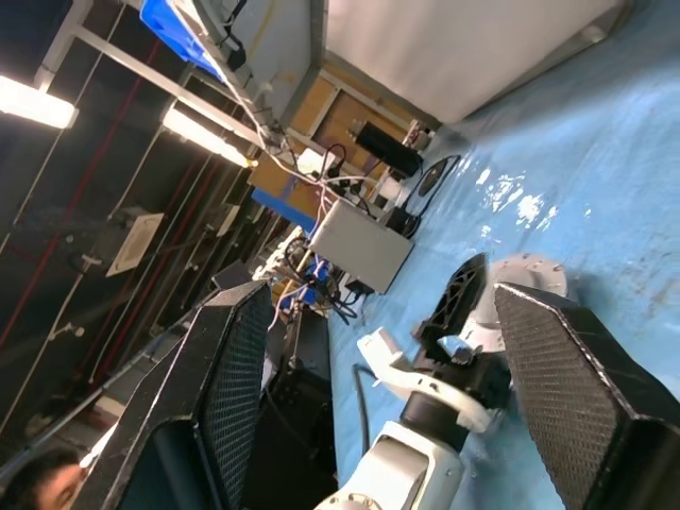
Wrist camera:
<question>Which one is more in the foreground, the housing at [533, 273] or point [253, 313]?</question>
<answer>point [253, 313]</answer>
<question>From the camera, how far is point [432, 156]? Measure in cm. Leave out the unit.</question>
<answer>102.2</answer>
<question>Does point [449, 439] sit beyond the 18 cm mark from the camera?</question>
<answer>yes</answer>
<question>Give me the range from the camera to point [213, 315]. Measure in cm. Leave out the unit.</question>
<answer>7.9</answer>
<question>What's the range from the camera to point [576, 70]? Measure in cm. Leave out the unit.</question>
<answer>50.7</answer>
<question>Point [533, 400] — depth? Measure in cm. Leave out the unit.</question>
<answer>8.6</answer>
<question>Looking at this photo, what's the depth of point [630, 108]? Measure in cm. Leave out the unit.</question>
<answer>36.4</answer>
